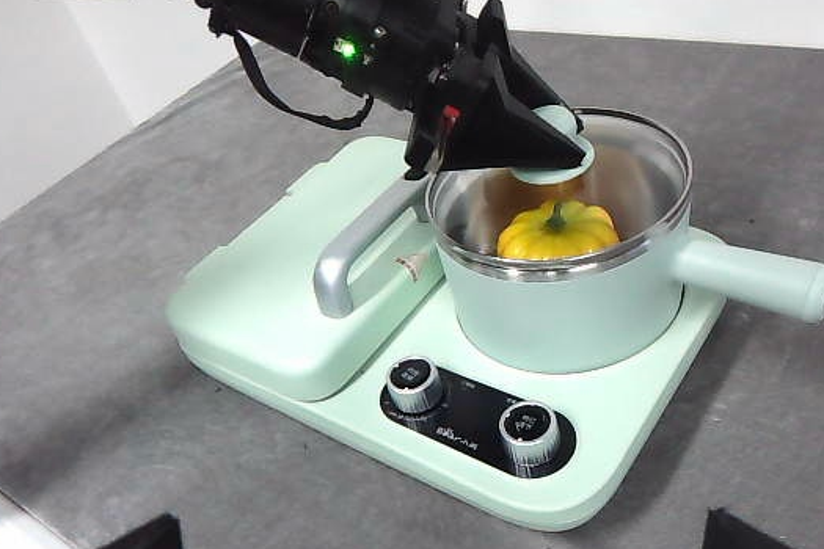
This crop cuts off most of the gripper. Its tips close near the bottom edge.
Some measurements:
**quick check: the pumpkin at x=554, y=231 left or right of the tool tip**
Right.

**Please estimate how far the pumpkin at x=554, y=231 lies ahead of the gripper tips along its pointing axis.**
Around 13.6 inches.

